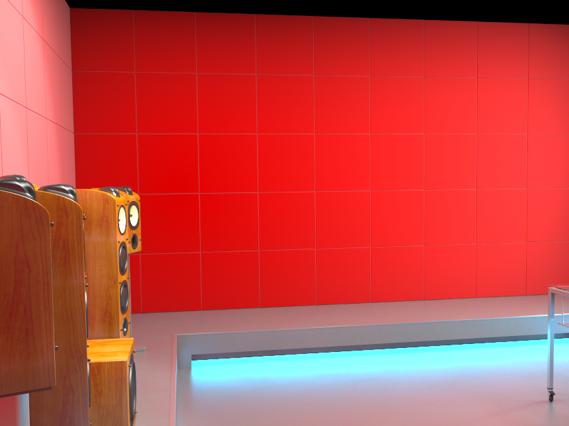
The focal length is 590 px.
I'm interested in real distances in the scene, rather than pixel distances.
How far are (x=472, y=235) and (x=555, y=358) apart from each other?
4.57ft

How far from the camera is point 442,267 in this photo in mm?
5345

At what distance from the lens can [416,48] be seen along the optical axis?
5222 millimetres

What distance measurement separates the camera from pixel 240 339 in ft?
13.9

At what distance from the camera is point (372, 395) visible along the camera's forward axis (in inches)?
142

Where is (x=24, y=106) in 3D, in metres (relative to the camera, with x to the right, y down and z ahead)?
(-1.43, -0.59, 3.22)

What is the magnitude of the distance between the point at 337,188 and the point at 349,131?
51 centimetres

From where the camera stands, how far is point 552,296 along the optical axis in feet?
11.4

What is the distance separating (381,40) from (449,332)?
8.36 feet

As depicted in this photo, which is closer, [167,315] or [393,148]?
[167,315]

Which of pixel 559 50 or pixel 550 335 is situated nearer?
pixel 550 335

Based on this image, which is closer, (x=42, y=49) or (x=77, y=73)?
(x=42, y=49)

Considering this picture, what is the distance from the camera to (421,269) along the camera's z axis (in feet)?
17.4

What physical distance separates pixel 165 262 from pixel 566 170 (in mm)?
3771

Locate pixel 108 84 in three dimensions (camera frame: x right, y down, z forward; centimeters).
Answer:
(-143, -105, 477)

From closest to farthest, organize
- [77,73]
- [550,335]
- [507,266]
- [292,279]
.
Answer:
[550,335] < [77,73] < [292,279] < [507,266]

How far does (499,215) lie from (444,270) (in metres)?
0.72

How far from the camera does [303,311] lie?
4885 mm

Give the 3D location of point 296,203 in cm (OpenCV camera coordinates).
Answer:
(10, -8, 509)

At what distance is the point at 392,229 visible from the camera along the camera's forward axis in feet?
17.2

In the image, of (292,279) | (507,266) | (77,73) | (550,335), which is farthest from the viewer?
(507,266)

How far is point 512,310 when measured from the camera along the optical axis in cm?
485

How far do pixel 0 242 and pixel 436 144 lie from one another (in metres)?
4.65
